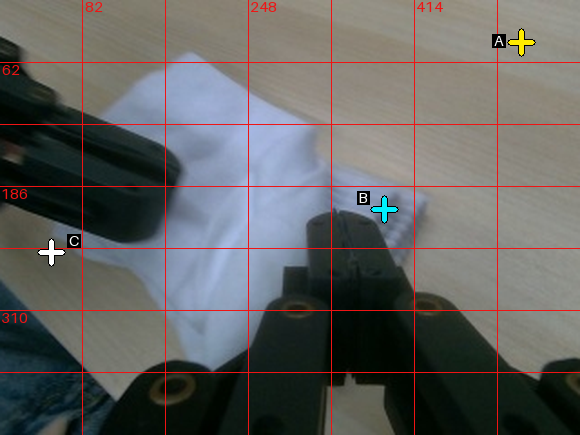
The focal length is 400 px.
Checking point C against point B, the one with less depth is point B.
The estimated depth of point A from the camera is fifteen centimetres.
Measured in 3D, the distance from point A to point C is twenty-three centimetres.
